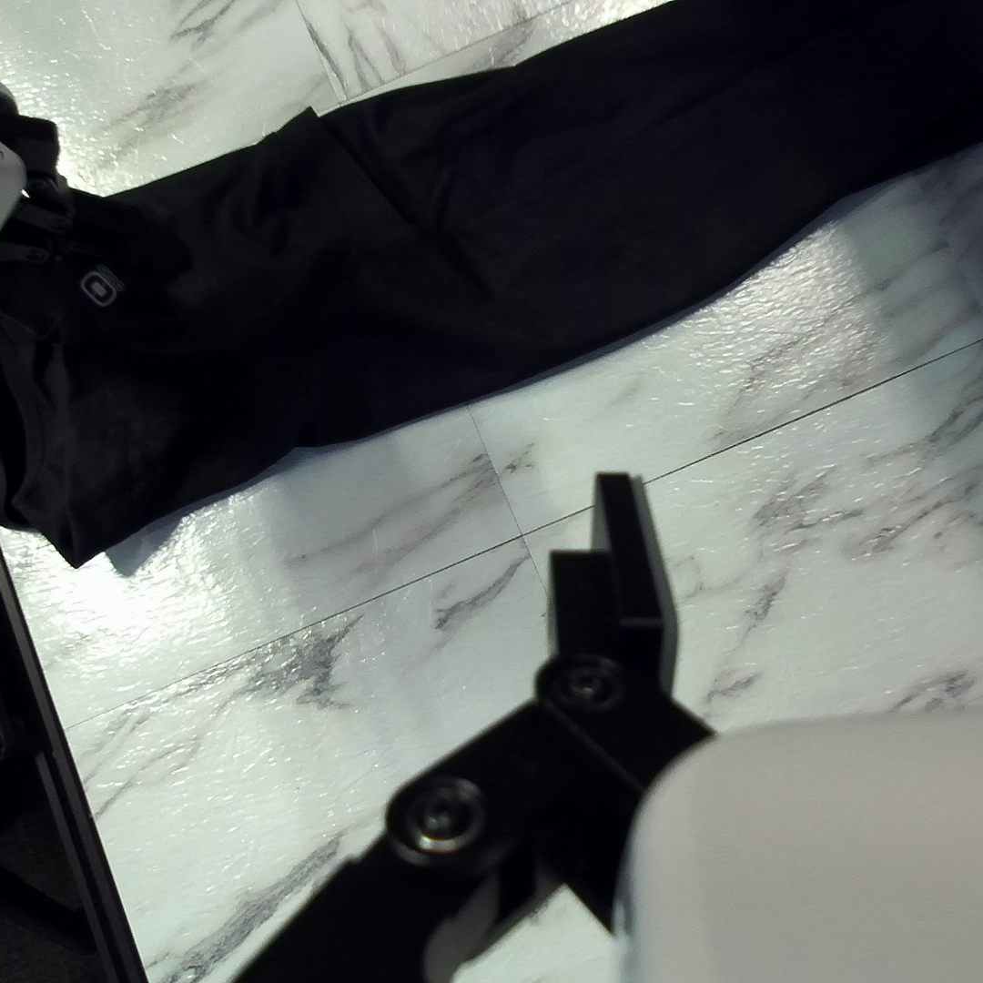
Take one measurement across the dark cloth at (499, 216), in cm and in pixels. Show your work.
True size ≈ 19.7 cm
Opposite edges: (444, 81), (560, 364)
Size in pixels = sqrt((560 - 444)^2 + (364 - 81)^2) = 306 px
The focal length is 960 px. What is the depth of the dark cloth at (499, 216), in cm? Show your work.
Depth = focal length * true size / size in pixels = 960 * 19.7 / 306 = 61.8 cm
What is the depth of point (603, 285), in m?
0.582
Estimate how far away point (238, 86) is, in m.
0.630
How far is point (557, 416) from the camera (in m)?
0.587
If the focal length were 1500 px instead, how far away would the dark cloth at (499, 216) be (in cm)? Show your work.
Depth = focal length * true size / size in pixels = 1500 * 19.7 / 306 = 96.6 cm
